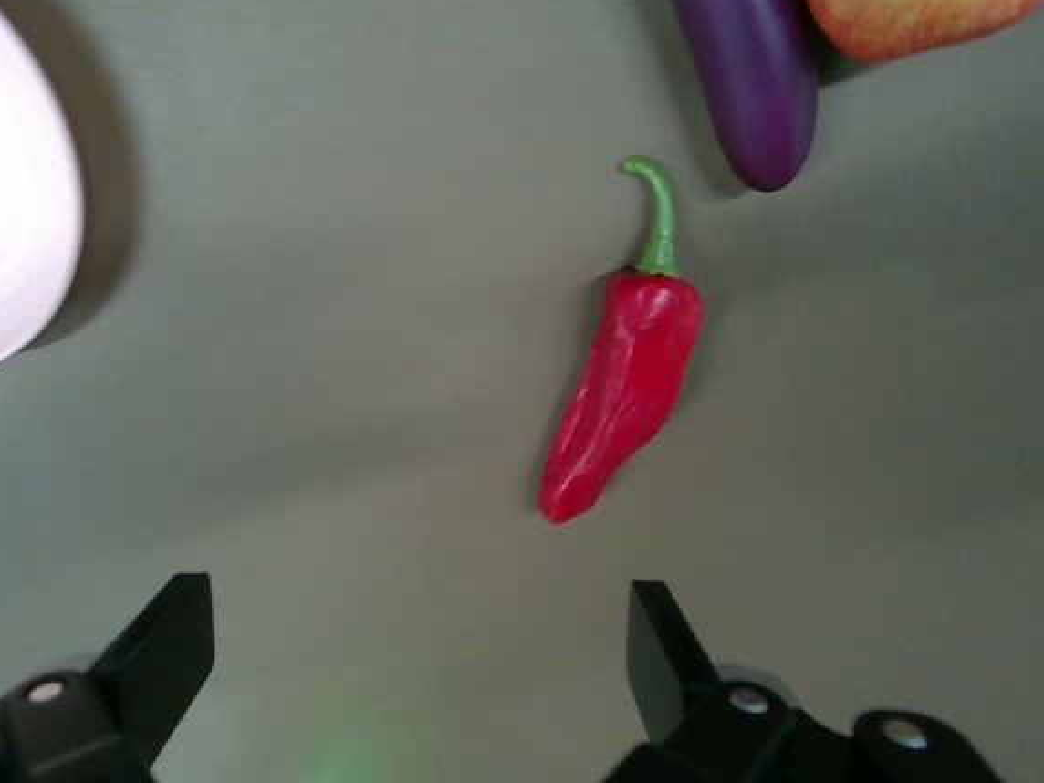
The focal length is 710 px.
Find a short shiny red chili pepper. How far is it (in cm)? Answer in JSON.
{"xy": [645, 340], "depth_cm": 29.4}
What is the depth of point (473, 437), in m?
0.36
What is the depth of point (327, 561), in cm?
39.4
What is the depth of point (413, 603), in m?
0.40
